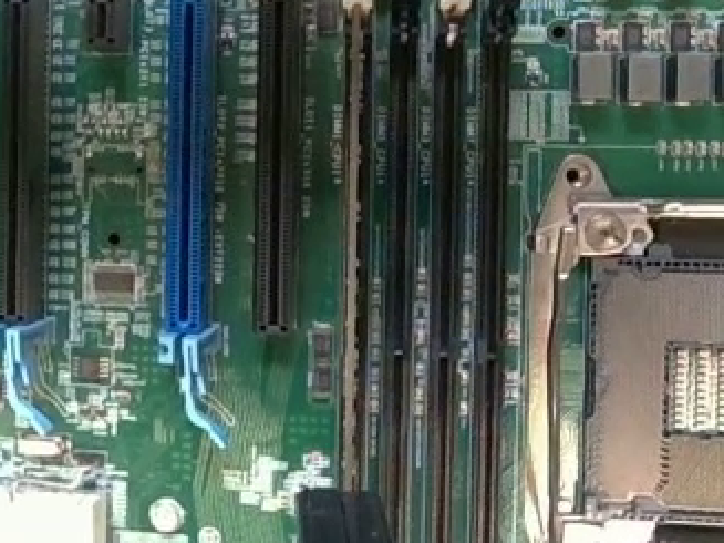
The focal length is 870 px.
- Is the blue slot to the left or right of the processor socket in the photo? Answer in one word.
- Left
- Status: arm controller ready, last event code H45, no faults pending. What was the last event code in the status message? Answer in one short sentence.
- The last event code was H45.
- Quick one: depth of the square silver processor socket @ x=714, y=380 (cm)?
- 20.6 cm
- From where this photo was taken, how far away is the green motherboard @ x=120, y=202 (cm)?
- 20.5 cm
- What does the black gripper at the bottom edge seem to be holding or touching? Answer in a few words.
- Possibly a thin upright memory stick
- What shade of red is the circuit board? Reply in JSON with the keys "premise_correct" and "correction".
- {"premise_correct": false, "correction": "The circuit board is green, not red."}
